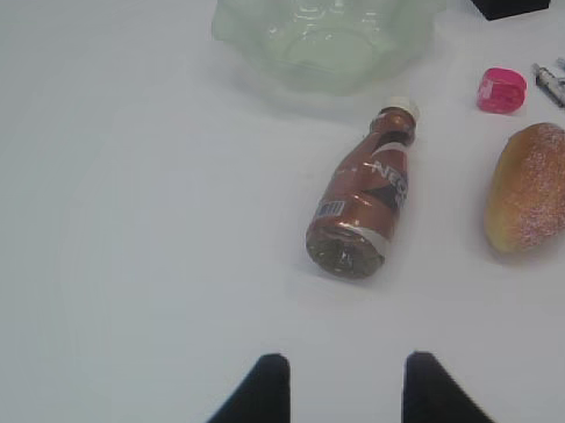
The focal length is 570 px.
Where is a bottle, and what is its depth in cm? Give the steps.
Pixel: (364, 201)
Edges: (331, 177), (404, 202)
Size in pixels = √((404 - 331)² + (202 - 177)²) = 77 px
True size ≈ 5.6 cm
Depth = focal length · true size / size in pixels = 570 · 5.6 / 77 = 41.5 cm
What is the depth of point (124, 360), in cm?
39.0
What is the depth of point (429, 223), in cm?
45.0
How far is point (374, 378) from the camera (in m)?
0.37
